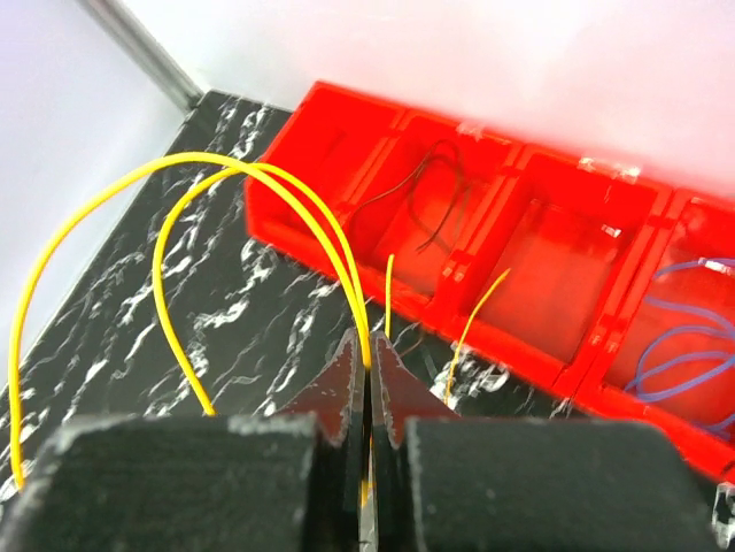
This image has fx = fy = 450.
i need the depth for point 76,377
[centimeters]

53.7

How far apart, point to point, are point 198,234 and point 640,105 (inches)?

19.0

